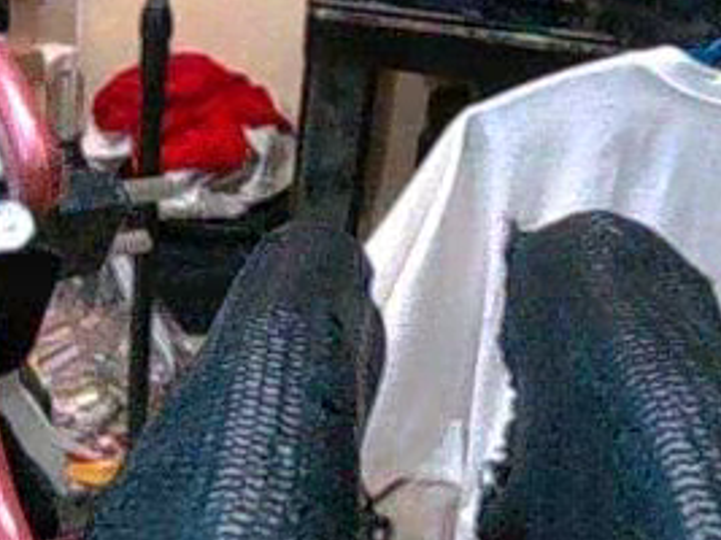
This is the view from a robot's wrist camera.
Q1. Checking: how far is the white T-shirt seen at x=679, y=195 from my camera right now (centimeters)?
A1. Its depth is about 66.7 cm.

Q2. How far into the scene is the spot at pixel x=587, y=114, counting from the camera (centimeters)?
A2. Looks like 64.6 cm.

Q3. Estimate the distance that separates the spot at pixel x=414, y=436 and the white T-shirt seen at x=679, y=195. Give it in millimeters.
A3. About 225 mm apart.

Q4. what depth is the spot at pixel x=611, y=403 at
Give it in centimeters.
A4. That's 7.1 cm.

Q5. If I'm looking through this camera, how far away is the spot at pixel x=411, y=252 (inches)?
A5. About 26.2 in.

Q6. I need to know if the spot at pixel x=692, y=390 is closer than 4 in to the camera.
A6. yep

